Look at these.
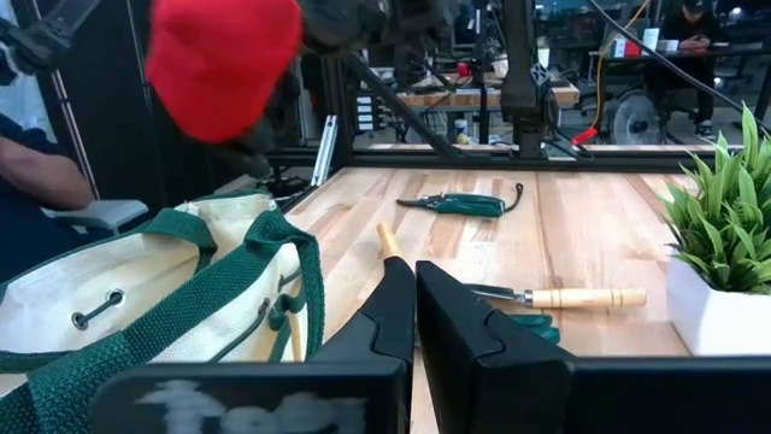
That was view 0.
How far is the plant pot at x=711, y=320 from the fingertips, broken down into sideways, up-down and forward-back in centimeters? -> right by 21.5 cm, down by 10.6 cm, forward by 12.9 cm
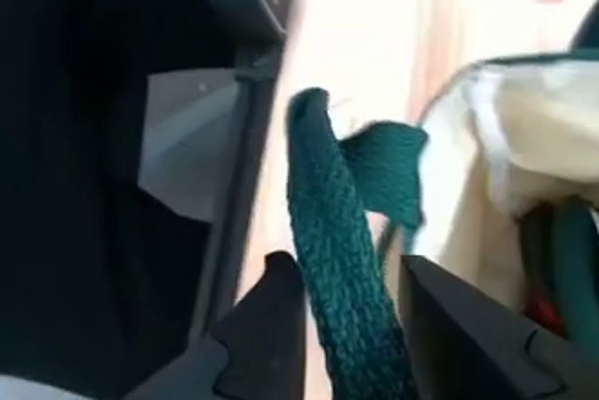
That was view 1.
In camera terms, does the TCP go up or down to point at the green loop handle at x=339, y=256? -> up
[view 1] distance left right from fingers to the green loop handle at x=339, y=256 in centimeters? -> left by 0.5 cm
